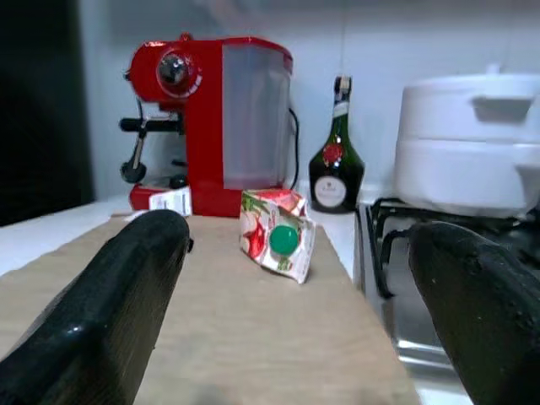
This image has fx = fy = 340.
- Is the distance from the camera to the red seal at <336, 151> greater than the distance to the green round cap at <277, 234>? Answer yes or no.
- Yes
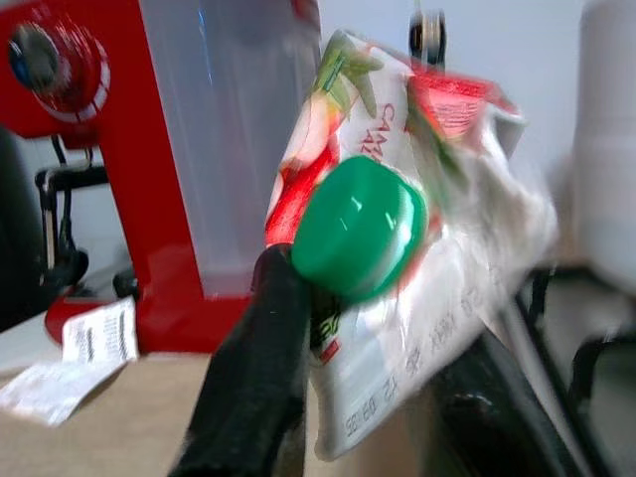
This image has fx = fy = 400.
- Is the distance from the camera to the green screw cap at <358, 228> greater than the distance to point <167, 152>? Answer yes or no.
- No
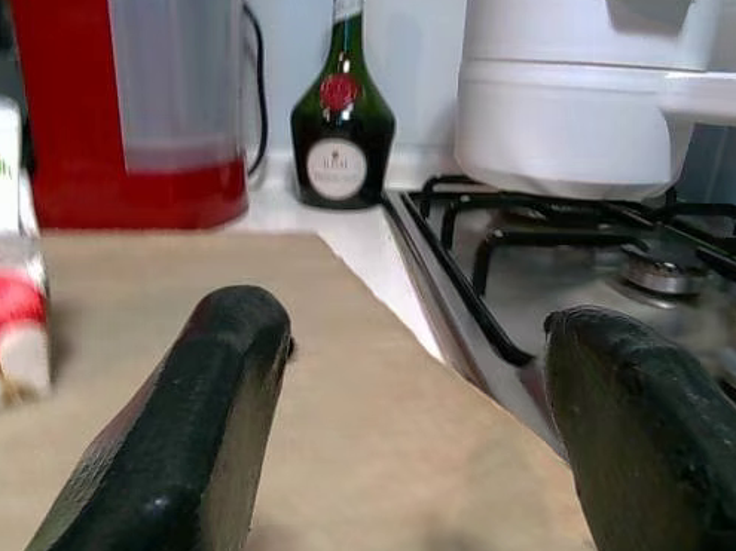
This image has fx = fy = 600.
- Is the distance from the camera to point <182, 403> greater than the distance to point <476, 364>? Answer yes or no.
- No
